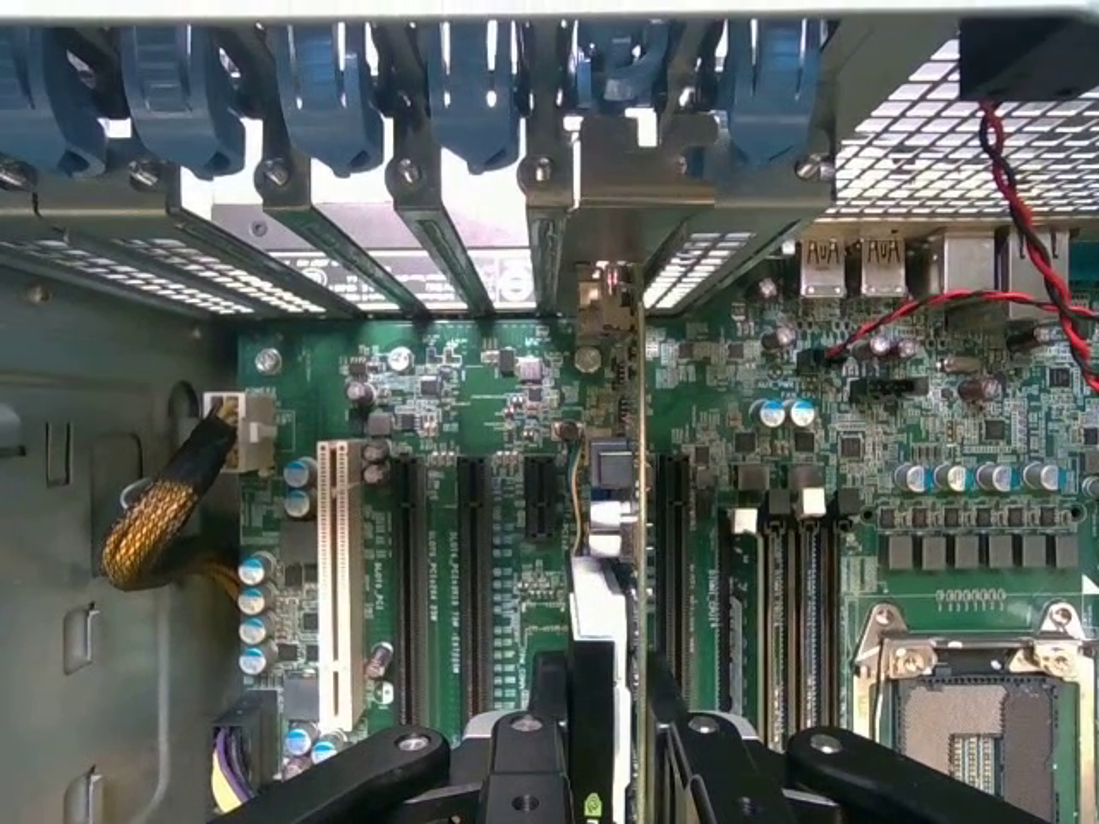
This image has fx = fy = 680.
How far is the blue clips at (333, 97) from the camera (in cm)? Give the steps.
Physical span ≈ 1.2 cm
Edge pixels: (284, 107), (372, 90)
Apparent span = √((372 − 284)² + (107 − 90)²) = 90 px
Distance = focal length × physical span / apparent span = 680 × 1.2 / 90 = 9.1 cm
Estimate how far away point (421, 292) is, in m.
0.182
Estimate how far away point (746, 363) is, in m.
0.212
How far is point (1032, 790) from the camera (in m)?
0.210
